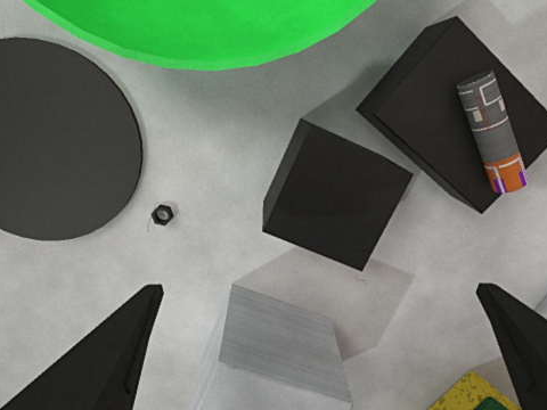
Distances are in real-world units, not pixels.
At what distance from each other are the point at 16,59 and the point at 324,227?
163mm

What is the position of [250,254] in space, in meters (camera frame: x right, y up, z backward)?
(-0.013, -0.028, -0.230)

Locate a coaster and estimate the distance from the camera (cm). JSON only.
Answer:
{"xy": [35, 138], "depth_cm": 20.7}

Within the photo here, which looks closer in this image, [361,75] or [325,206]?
[325,206]

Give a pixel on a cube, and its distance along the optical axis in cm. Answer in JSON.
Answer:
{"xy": [332, 196], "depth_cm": 17.2}

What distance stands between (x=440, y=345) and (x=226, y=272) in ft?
0.457

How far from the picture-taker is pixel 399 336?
24.7cm

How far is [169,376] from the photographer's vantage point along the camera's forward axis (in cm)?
25.2

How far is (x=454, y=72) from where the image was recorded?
0.170 meters

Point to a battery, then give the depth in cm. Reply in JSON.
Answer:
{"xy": [492, 132], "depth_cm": 16.3}

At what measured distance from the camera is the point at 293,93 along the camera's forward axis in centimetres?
20.7

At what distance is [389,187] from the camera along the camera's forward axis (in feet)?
0.561

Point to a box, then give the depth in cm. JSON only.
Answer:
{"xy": [270, 359], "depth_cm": 18.3}

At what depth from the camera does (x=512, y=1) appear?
0.643ft

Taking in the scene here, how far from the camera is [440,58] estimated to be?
0.168 meters

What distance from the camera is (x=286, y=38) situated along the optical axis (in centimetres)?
15.7

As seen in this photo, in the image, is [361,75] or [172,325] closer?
[361,75]

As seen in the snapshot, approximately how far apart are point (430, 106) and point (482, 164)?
3.7cm

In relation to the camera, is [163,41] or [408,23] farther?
[408,23]

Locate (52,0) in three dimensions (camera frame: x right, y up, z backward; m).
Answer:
(-0.077, 0.071, -0.147)

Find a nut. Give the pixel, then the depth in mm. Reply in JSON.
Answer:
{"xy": [157, 219], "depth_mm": 221}

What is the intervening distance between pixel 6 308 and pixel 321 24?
226 mm
